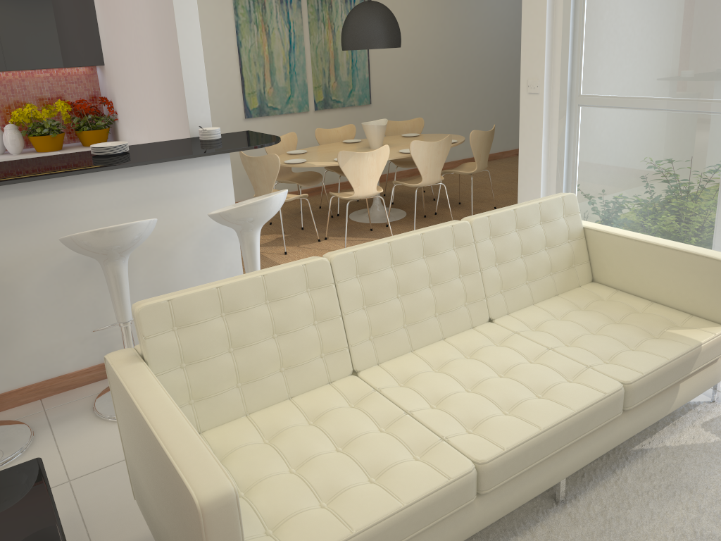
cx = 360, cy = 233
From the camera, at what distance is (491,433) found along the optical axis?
2.16 m

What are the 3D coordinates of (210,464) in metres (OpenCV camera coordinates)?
(-0.38, 0.59, 1.59)

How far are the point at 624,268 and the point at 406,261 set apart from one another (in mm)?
1252

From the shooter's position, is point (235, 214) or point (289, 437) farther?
point (235, 214)

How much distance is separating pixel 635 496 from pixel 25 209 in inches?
121

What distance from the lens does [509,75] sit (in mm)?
9171

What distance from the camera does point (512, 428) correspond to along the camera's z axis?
2172 millimetres

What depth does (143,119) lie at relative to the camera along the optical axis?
16.6 ft

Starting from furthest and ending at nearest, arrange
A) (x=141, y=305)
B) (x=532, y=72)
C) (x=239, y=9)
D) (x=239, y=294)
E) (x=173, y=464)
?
(x=239, y=9)
(x=532, y=72)
(x=239, y=294)
(x=141, y=305)
(x=173, y=464)

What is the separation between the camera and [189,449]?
1652 mm

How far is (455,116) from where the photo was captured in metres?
8.75

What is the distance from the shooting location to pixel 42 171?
3.19m

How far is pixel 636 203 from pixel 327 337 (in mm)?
3261

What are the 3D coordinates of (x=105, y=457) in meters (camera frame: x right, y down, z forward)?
(-1.17, 1.03, 2.86)

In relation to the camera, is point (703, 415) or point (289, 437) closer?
point (289, 437)

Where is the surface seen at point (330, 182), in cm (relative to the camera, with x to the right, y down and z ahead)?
(-38, -65, 782)

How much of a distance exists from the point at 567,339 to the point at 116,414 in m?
1.91

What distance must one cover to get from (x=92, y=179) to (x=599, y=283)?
2.77m

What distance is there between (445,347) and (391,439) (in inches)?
27.3

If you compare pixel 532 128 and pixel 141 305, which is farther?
pixel 532 128

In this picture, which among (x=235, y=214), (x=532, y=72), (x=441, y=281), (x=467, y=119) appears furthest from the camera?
(x=467, y=119)

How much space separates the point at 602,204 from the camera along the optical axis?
5035mm

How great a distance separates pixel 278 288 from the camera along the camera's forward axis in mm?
2421
